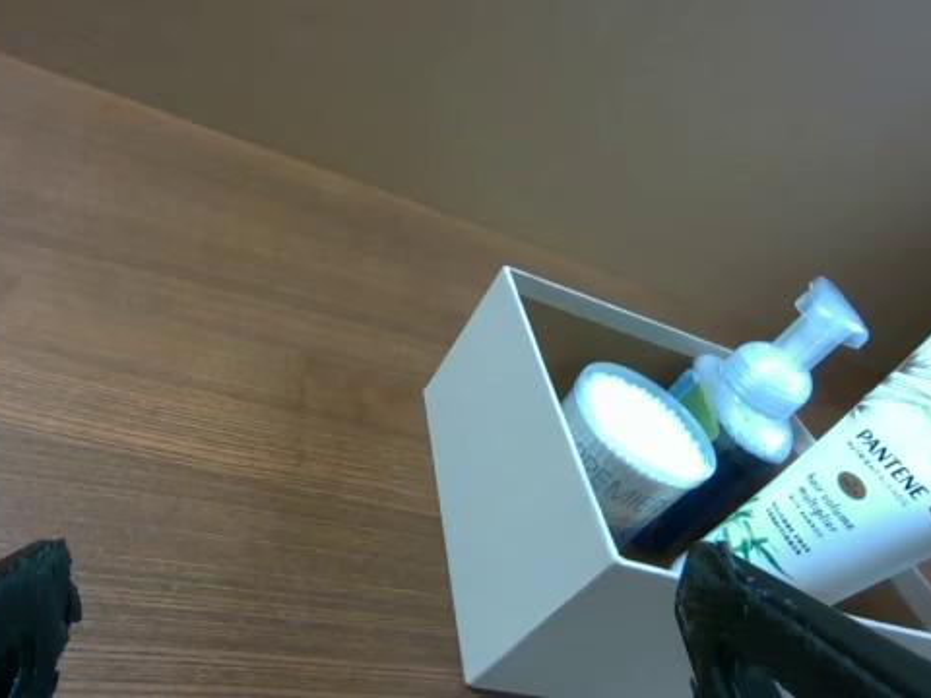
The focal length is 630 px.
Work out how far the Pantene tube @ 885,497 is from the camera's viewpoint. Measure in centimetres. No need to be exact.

26 cm

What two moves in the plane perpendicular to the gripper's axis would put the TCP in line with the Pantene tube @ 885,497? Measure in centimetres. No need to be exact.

Right by 21 cm, then down by 10 cm

